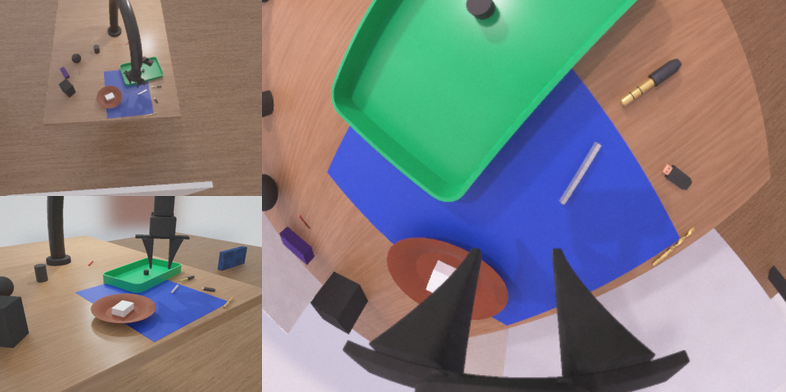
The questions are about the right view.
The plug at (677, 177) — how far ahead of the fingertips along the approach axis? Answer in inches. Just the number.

2.2

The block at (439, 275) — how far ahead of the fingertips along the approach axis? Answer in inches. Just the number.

2.1

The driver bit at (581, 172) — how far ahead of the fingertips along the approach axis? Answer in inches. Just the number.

2.4

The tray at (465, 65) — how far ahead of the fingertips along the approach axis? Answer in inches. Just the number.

2.5

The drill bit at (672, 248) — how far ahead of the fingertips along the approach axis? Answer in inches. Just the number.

2.4

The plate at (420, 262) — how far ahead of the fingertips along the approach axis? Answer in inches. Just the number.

2.8

